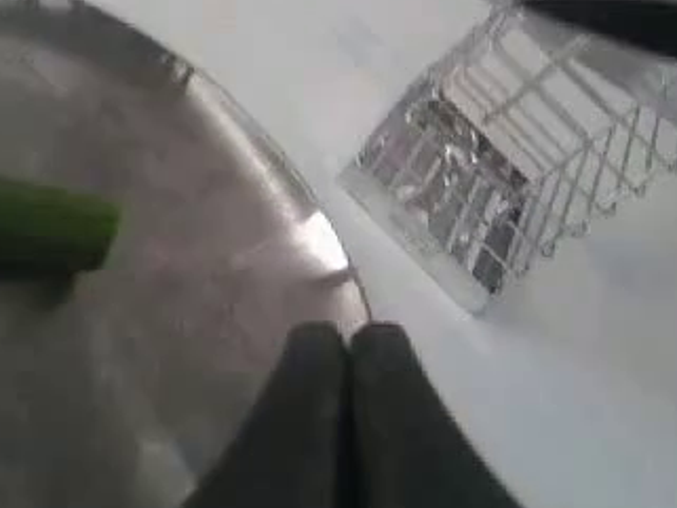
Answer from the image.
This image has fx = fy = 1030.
[request] Compute the depth of pixel (7, 169) in camera coordinates.
[reply] 354 millimeters
[request] Find the depth of pixel (214, 74).
[reply] 492 millimeters
[request] delta depth pixel (610, 401) vs pixel (129, 374)?
[reply] 231 millimeters
[request] Need to know how much deeper pixel (515, 450) is than pixel (298, 456).
[reply] 388 millimeters
[request] Quick check: how far is pixel (298, 456) from pixel (119, 154)?
[reply] 327 millimeters
[request] Length of the straight line joining pixel (610, 401) and pixel (214, 74)?
[reply] 273 millimeters
[request] Report the depth value at pixel (119, 154).
[reply] 401 millimeters
